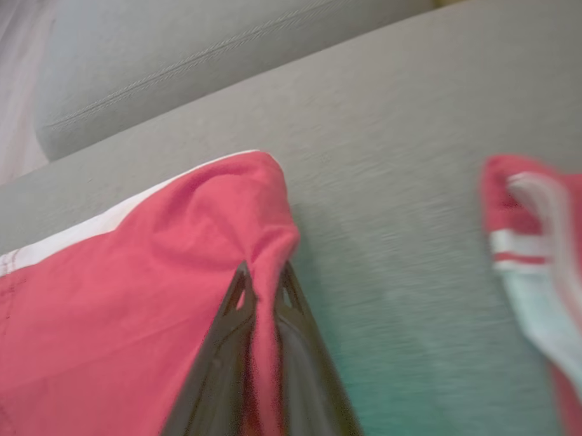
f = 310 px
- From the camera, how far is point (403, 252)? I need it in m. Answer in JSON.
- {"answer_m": 0.151}
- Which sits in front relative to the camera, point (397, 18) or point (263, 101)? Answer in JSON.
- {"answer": "point (263, 101)"}
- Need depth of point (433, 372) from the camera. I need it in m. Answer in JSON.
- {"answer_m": 0.124}
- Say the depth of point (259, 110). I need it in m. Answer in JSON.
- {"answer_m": 0.231}
